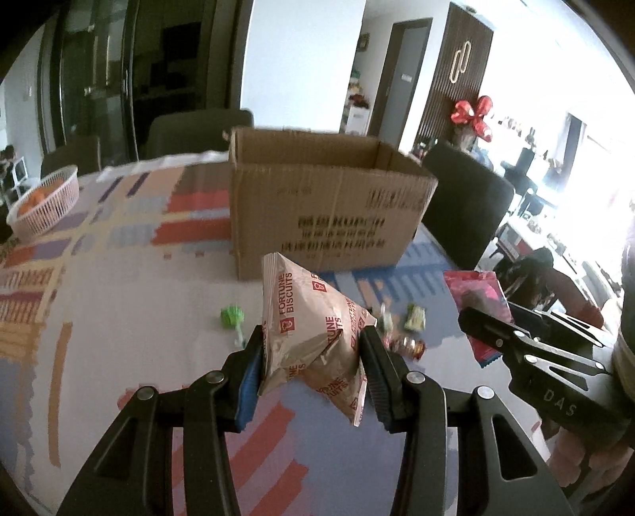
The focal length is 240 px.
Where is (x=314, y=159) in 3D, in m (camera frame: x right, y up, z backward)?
(-0.001, 0.166, -0.341)

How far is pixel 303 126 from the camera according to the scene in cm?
126.8

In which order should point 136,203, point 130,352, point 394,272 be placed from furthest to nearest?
point 136,203 → point 394,272 → point 130,352

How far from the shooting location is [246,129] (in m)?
0.282

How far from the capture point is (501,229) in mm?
1603

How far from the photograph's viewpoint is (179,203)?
39.9cm

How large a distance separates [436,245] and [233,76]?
4.255 ft

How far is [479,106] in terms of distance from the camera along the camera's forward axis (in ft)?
5.793

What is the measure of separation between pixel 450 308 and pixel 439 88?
2.576 m

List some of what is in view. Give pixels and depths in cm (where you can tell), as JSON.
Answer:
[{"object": "small green packet", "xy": [415, 317], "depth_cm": 27.9}, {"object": "green lollipop", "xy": [232, 317], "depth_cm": 23.6}, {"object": "open cardboard box", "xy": [326, 206], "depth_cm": 24.1}, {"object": "pink basket", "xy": [45, 205]}]

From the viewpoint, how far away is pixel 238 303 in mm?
274

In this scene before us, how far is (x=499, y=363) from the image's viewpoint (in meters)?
0.256

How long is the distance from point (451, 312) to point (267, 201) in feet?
0.942

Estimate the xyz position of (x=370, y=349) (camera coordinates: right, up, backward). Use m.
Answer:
(0.023, -0.033, -0.095)

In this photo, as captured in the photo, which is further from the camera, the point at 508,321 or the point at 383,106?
the point at 383,106

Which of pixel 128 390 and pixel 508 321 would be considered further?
pixel 128 390

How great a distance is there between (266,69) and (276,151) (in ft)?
3.704

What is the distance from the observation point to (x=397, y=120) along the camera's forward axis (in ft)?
8.981
